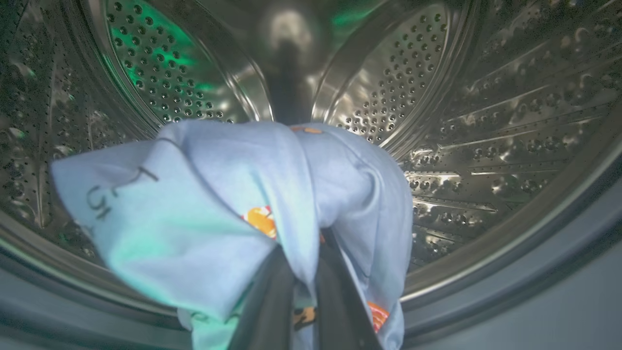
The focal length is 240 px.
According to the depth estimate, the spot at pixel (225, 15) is 0.262 m from the camera.
